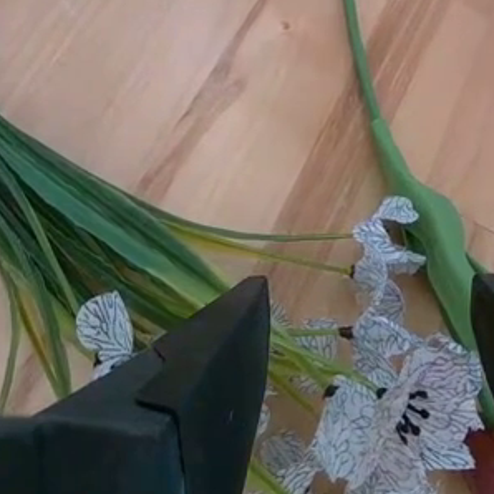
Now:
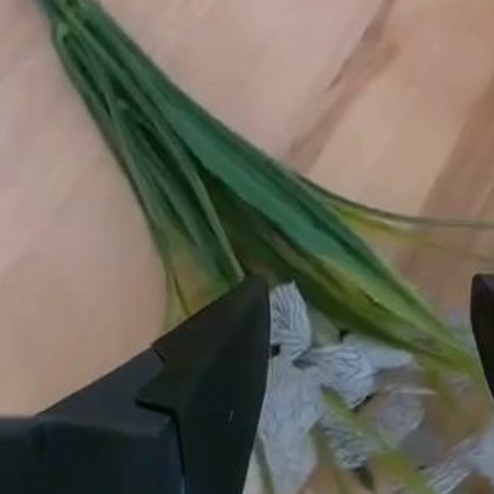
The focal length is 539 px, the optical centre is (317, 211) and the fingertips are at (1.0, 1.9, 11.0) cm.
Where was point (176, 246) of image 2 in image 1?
[14, 274]
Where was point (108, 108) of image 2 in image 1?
out of view
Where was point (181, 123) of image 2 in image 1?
[17, 160]
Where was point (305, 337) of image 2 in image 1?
[126, 342]
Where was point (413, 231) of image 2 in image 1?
[259, 247]
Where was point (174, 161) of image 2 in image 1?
[11, 196]
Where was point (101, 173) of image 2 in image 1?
out of view
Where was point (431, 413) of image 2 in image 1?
[281, 416]
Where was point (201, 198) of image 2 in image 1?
[34, 227]
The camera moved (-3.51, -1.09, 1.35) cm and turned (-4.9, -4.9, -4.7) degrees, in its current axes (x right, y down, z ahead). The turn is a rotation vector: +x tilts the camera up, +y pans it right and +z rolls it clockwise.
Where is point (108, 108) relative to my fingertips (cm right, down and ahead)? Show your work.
Same point in image 1: out of view, so can't triangulate
Depth ≈ 15.8 cm
Right of the camera = (x - centre x) × depth / focal length = (108 - 317) × 15.8 / 539 = -6.1 cm
Down from the camera = (y - centre y) × depth / focal length = (108 - 211) × 15.8 / 539 = -3.0 cm
From the fingertips = (right, down, depth) - fingertips = (-6.1, -3.0, 15.8) - (1.0, 1.9, 11.0) = (-7.1, -4.9, 4.8) cm
If I closed now, would that point be between the fingertips? no
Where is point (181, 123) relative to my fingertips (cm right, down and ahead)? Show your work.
Same point in image 1: (17, 160)
Lens distortion: small
With the camera's turn undone = (17, 160) rotated by (4.9, 4.9, 4.7) degrees = (78, 94)
Shift in x = 78 - 181 = -103 px
Pixels from centre = 78 - 317 = -239 px
Depth = (focal length × move right - pixels from centre × move ahead) / shift = (539 × (-3.51) - (-239) × 1.35) / (-103) = (-1891.89 - (-322.65)) / (-103) = -1569.24 / (-103) = 15.2 cm
Right of the camera = (x - centre x) × depth / focal length = (181 - 317) × 15.2 / 539 = -3.8 cm
Down from the camera = (y - centre y) × depth / focal length = (123 - 211) × 15.2 / 539 = -2.5 cm
From the fingertips = (right, down, depth) - fingertips = (-3.8, -2.5, 15.2) - (1.0, 1.9, 11.0) = (-4.8, -4.4, 4.2) cm
If I closed now, would that point be between the fingertips? no
